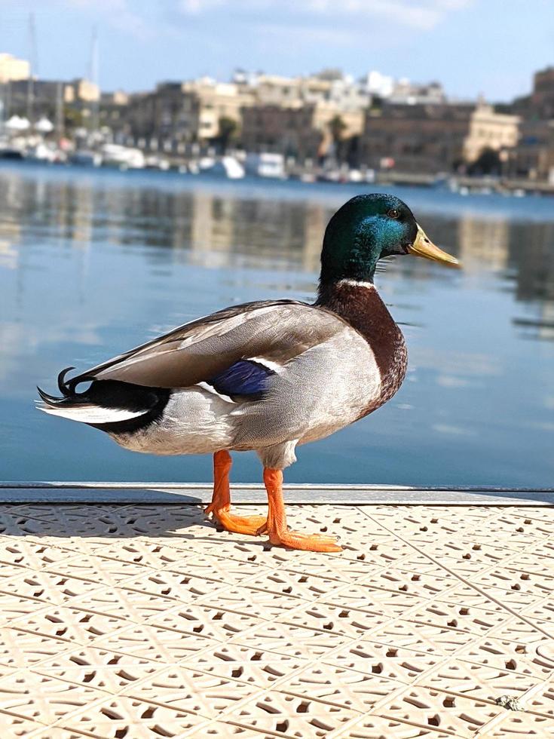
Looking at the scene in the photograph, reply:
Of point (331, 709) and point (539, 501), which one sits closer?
point (331, 709)

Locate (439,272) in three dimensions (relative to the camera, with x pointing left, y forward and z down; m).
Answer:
(-1.63, 12.81, -0.97)

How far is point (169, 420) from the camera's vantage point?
2633 mm

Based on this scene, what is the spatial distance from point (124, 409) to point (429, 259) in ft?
2.87

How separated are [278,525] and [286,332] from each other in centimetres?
42

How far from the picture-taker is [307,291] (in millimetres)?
8828

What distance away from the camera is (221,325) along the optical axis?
2730 millimetres

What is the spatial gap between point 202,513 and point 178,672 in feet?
3.18

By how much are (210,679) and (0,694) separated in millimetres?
327

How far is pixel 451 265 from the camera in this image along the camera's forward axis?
3059 millimetres

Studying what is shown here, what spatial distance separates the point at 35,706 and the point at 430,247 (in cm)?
153

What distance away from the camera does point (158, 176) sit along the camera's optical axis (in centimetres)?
6638

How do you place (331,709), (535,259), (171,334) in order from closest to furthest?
(331,709) < (171,334) < (535,259)

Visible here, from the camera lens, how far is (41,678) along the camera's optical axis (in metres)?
1.97

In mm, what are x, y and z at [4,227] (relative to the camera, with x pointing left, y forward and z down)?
(2953, 13781, -1538)

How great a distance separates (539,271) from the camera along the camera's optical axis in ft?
44.2

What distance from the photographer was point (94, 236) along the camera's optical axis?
13656 millimetres

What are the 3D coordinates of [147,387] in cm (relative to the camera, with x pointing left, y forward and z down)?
(27, 264, 4)

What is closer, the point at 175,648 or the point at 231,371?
the point at 175,648

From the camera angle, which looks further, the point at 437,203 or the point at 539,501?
the point at 437,203

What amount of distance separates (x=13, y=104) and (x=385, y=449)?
75.9 metres

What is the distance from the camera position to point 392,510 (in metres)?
3.08

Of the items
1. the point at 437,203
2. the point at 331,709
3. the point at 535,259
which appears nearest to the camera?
the point at 331,709
